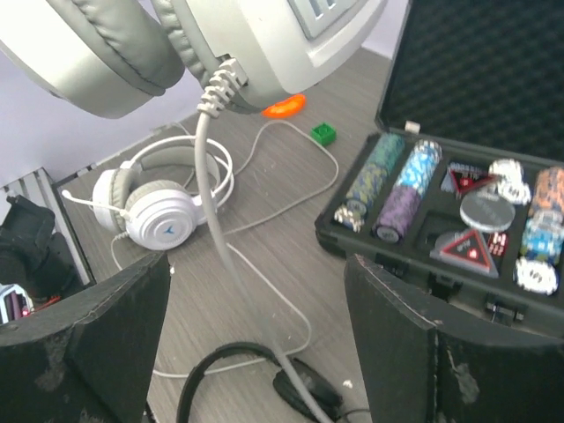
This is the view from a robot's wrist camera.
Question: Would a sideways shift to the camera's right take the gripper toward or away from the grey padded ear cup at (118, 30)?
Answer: Away from.

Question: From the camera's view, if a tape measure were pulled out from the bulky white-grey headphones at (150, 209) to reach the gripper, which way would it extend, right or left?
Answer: Right.

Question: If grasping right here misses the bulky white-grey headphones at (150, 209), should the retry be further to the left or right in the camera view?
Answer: Left.

